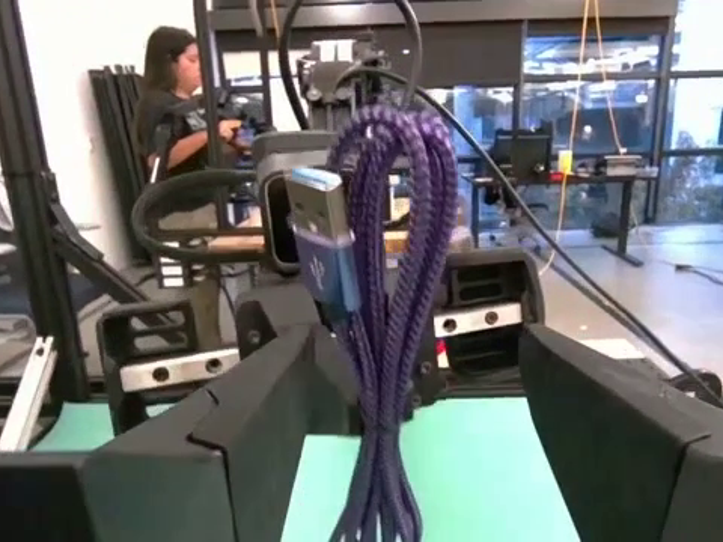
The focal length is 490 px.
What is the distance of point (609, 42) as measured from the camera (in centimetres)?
417.8

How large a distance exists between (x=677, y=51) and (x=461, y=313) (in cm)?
524.7

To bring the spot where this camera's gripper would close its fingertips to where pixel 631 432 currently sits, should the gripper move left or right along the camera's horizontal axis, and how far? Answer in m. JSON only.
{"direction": "right", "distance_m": 0.023}

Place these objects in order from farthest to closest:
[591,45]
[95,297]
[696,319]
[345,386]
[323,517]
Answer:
[591,45], [696,319], [95,297], [323,517], [345,386]

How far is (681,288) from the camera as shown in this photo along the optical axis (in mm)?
3401

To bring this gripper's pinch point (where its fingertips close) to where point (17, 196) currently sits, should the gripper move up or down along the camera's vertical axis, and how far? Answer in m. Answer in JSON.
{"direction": "up", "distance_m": 0.100}

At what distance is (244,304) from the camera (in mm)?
189

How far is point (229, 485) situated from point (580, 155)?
4.835 metres

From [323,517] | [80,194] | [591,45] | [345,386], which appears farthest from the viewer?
[591,45]

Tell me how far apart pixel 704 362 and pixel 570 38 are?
10.147 feet

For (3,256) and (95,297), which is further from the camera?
(3,256)

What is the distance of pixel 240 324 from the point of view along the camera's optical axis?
190mm

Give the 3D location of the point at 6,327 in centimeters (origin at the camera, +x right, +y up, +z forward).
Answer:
(-141.7, -22.6, 200.6)

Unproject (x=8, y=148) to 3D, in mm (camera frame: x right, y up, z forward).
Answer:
(-380, 132, 538)

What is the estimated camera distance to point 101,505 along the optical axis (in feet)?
0.123

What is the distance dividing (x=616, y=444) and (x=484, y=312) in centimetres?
14.5

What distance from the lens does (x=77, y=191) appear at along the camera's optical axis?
3.568 meters

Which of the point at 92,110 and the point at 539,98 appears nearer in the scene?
the point at 92,110

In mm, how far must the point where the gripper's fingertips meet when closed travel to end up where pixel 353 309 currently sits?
19

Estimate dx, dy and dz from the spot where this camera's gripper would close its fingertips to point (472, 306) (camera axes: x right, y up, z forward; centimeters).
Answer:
(3.5, 0.2, 11.0)

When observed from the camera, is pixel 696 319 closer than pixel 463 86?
Yes

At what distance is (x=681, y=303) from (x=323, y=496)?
3426mm

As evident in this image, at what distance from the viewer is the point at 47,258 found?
57.1 cm

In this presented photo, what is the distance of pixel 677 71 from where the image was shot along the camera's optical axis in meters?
4.238

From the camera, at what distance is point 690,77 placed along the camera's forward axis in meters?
4.251

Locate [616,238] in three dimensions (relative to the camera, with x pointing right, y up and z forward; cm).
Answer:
(242.2, 30.7, 452.7)

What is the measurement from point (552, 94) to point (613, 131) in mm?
674
